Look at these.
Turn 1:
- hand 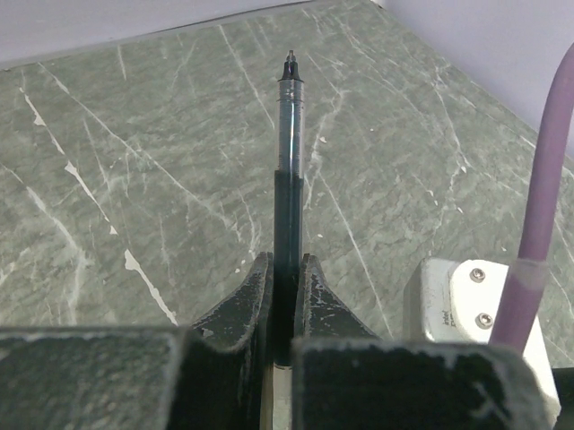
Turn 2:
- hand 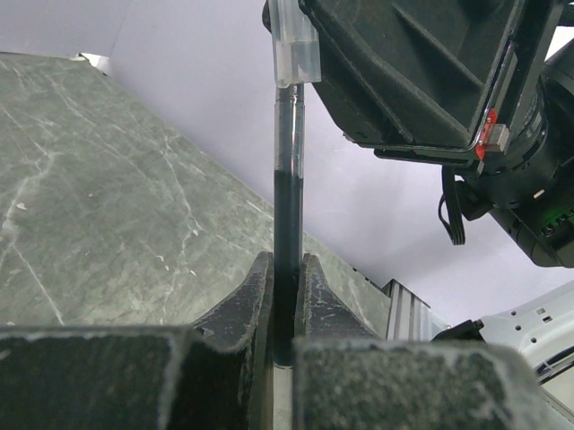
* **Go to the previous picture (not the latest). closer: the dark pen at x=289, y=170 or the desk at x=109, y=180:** the dark pen
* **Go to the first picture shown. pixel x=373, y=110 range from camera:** 534 millimetres
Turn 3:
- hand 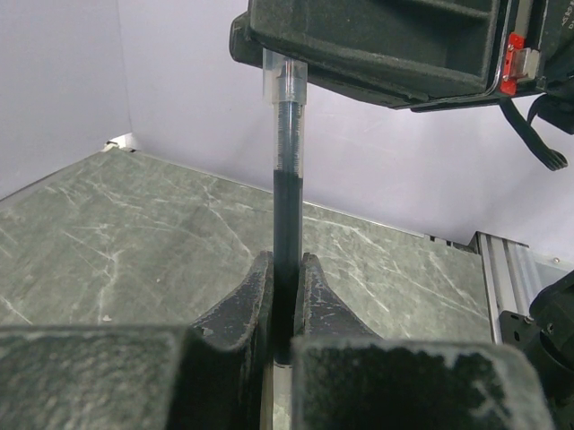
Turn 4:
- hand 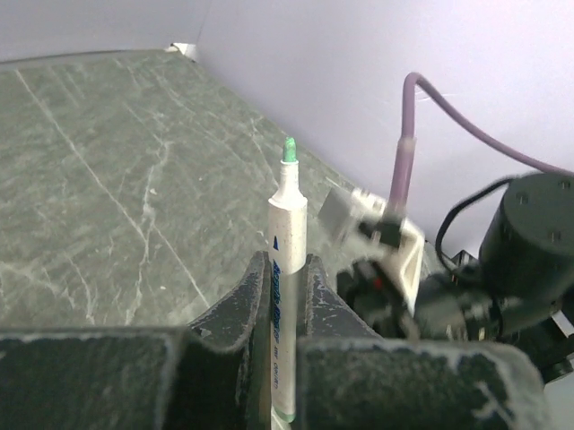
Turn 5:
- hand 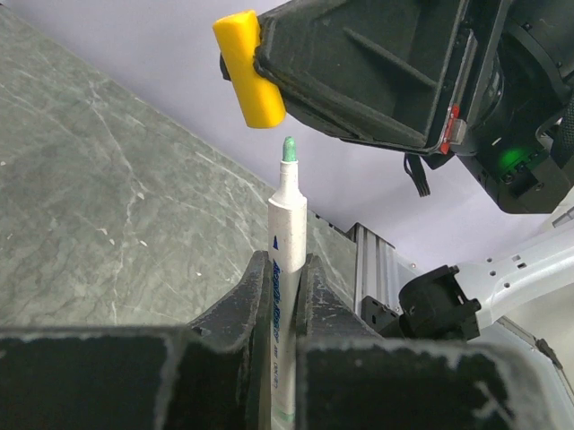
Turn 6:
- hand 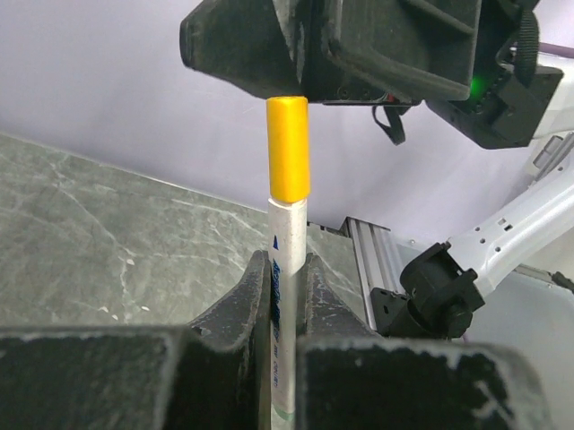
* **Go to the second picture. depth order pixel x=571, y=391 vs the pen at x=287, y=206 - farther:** pixel x=571, y=391
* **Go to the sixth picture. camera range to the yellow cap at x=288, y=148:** 111 millimetres
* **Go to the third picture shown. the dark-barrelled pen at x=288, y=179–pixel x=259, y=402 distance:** 73 millimetres
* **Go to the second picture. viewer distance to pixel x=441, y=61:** 134 millimetres
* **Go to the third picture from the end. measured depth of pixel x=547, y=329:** 463 millimetres
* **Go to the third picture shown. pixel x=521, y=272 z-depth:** 603 millimetres
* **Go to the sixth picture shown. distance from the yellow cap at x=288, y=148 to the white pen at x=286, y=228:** 25 millimetres
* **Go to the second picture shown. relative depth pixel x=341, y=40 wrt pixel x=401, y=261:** -614 millimetres
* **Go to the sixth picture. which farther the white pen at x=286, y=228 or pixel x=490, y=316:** pixel x=490, y=316
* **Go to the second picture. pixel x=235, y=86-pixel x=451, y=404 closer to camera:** pixel x=451, y=404
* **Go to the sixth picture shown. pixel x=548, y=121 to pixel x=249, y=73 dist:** 261 millimetres
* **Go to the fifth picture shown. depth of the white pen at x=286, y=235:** 121 millimetres
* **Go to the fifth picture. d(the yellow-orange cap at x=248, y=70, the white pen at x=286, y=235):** 49 millimetres
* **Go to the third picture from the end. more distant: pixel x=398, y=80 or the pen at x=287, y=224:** pixel x=398, y=80
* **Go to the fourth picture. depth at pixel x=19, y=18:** 520 millimetres
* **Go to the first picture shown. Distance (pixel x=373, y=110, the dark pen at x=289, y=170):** 447 millimetres
